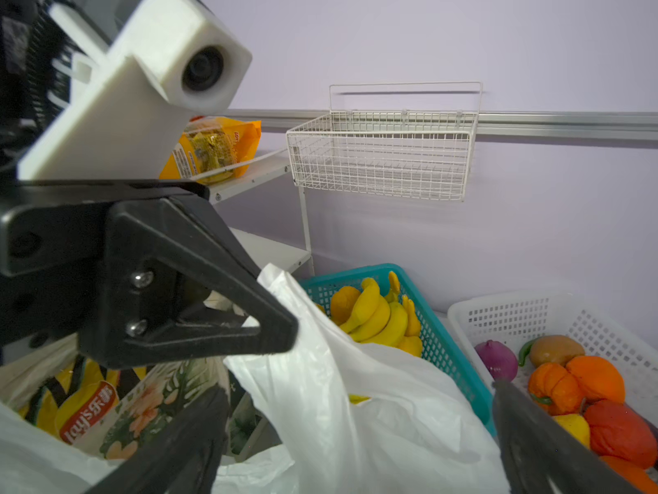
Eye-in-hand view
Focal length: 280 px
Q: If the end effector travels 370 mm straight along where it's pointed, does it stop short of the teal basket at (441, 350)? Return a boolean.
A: false
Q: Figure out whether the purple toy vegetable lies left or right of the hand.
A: right
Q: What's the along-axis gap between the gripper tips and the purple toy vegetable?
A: about 257 mm
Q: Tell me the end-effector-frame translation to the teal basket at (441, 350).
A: right: 141 mm; down: 262 mm; forward: 257 mm
